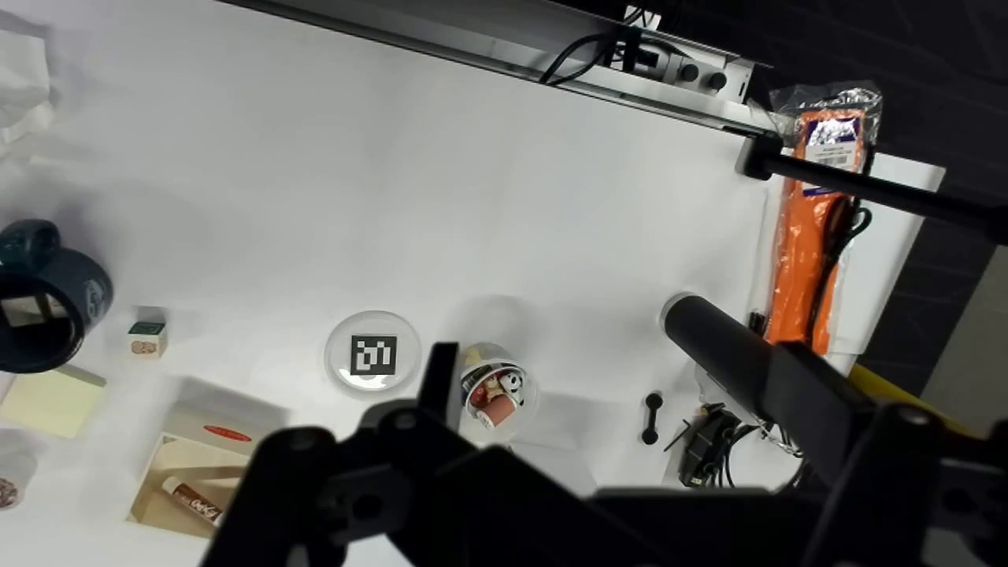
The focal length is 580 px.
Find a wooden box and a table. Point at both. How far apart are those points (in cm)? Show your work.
Wooden box: pixel (194, 430), depth: about 66.1 cm
Table: pixel (394, 182), depth: about 65.4 cm
Offset across the image: about 36.5 cm
Depth offset = 66.1 - 65.4 = 0.7 cm
Distance = sqrt(offset across the image^2 + depth offset^2) = sqrt(36.5^2 + 0.7^2) = 36.5 cm
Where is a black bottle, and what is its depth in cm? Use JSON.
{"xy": [713, 347], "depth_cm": 69.2}
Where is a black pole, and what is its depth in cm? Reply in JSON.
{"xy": [851, 185], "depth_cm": 60.8}
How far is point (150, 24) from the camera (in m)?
0.550
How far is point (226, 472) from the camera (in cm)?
73.1
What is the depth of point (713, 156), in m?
0.733
